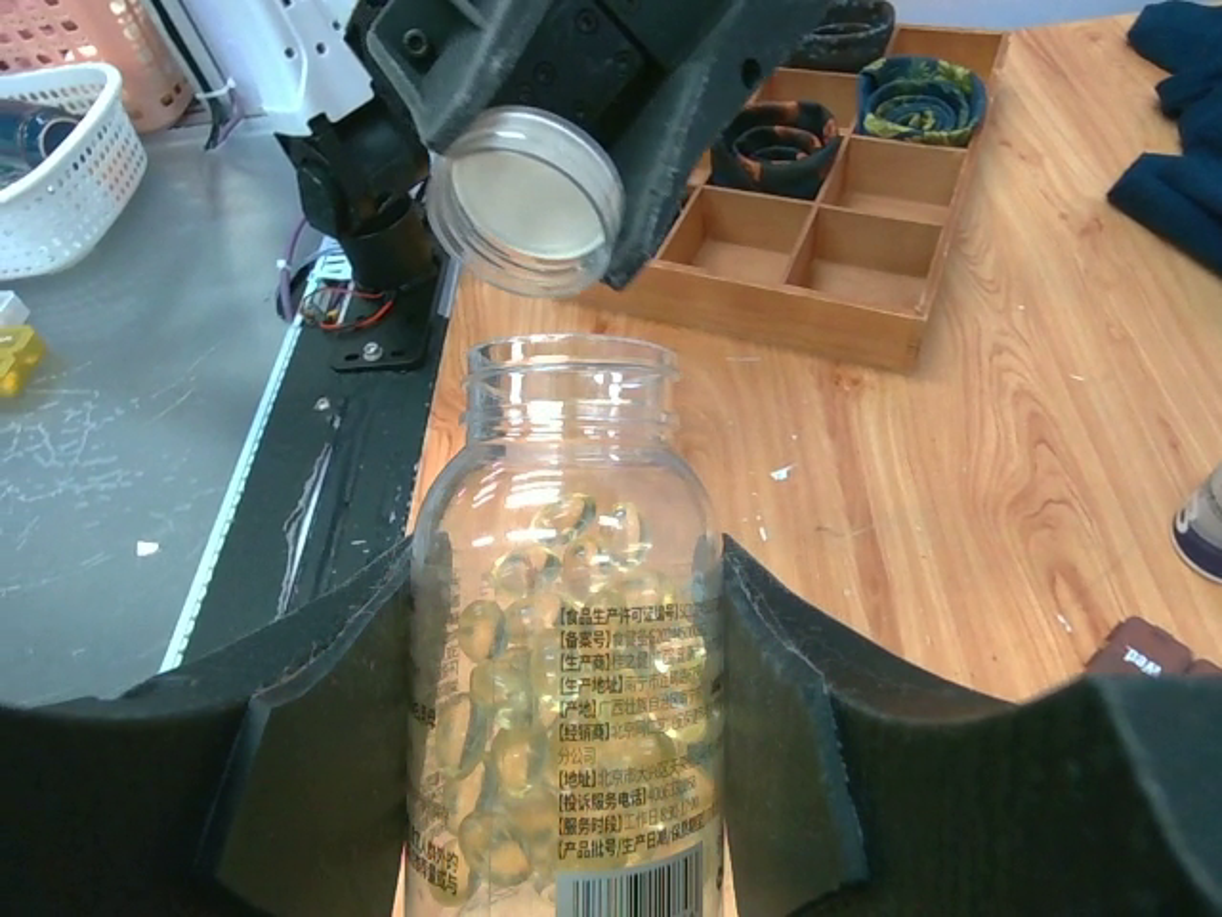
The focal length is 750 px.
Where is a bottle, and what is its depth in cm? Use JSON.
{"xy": [566, 725], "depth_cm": 9.9}
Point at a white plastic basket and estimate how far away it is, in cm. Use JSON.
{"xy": [62, 209], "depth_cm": 62.1}
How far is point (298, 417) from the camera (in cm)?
51.3
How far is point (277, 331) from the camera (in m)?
0.569
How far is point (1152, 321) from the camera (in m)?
0.463
